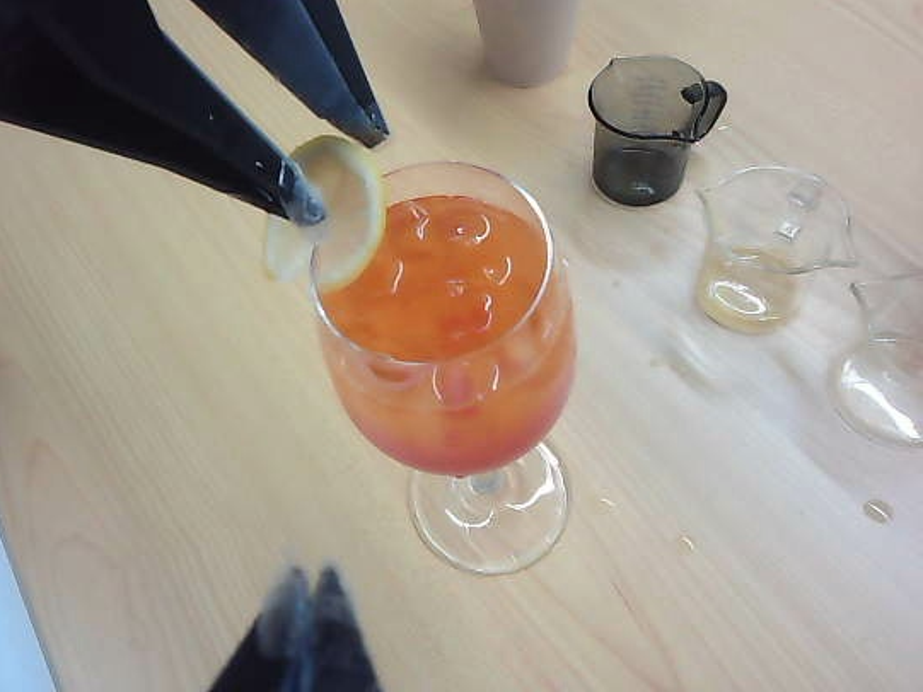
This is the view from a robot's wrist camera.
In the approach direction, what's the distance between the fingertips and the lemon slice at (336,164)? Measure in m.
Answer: Approximately 0.136 m
